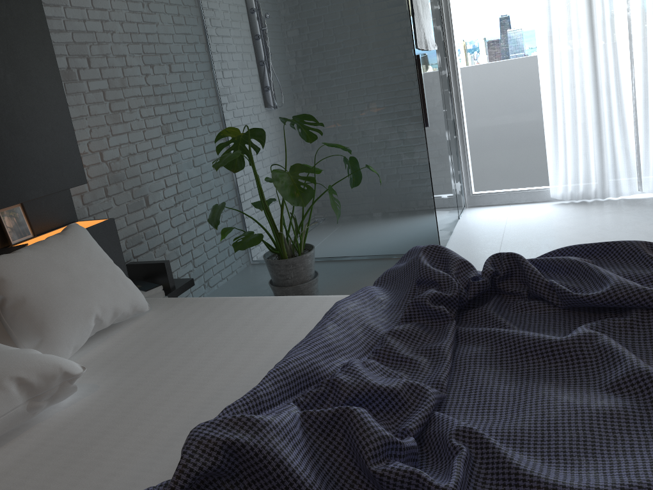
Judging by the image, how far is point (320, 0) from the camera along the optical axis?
339cm

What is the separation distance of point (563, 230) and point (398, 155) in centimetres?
122

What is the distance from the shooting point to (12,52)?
7.11ft

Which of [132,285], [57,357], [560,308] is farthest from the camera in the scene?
[132,285]

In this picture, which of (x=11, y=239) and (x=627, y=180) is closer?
(x=11, y=239)

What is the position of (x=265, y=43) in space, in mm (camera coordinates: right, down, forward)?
(-399, -1321, 3602)

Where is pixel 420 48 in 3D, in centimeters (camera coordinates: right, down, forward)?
(58, -121, 340)

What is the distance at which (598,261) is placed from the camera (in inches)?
61.8

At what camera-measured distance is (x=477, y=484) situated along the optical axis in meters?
0.97

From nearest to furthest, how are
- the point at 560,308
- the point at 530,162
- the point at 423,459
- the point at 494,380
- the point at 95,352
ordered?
the point at 423,459
the point at 494,380
the point at 560,308
the point at 95,352
the point at 530,162

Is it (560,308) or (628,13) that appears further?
(628,13)

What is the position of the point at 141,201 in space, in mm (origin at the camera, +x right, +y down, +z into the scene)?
(-1022, -240, 3113)

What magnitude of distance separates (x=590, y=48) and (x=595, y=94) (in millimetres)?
335

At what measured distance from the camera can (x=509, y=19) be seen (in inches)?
164

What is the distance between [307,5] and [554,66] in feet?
6.27

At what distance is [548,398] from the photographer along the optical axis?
3.70 ft

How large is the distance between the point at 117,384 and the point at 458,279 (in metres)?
1.04

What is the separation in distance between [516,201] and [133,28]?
123 inches

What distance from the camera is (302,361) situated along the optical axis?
122cm

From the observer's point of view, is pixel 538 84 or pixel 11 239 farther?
pixel 538 84

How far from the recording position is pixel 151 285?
2797 millimetres

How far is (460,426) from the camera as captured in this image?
41.2 inches

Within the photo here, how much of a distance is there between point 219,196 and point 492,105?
89.4 inches
